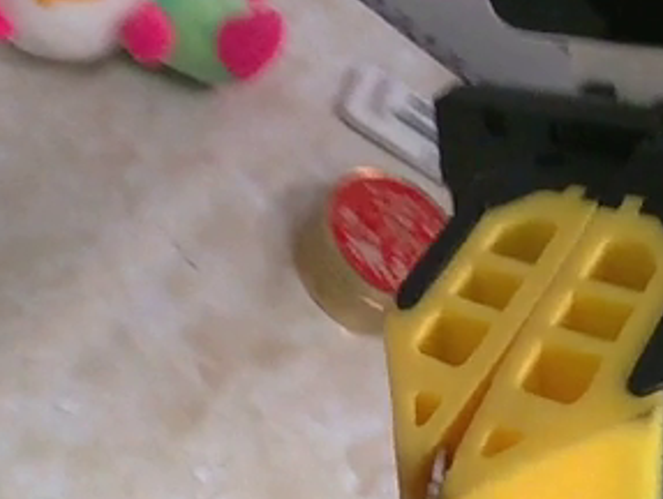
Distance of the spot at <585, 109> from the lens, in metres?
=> approx. 0.193m
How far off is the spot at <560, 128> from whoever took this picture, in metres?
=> approx. 0.192m
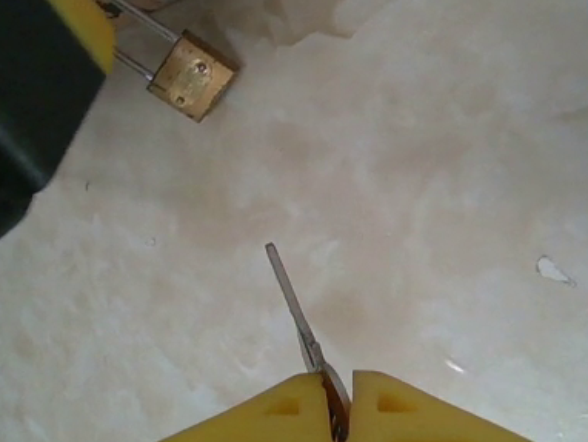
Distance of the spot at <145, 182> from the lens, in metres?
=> approx. 0.286m
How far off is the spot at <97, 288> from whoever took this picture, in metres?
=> approx. 0.312m
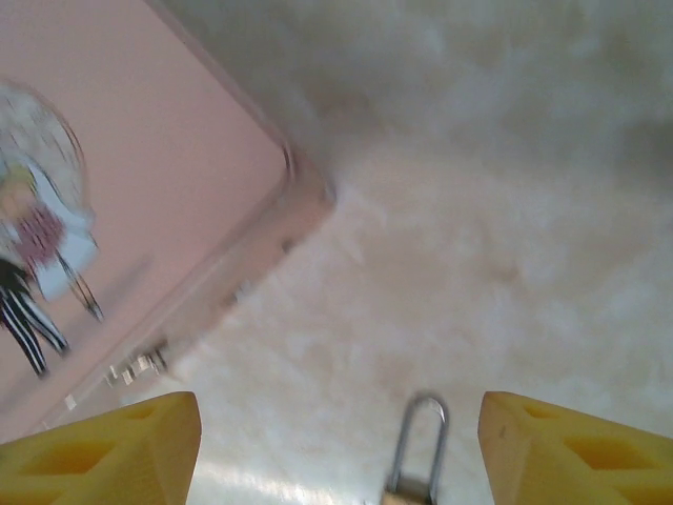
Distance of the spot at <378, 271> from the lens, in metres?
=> approx. 0.239m
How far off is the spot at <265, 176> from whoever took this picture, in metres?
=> approx. 0.163m
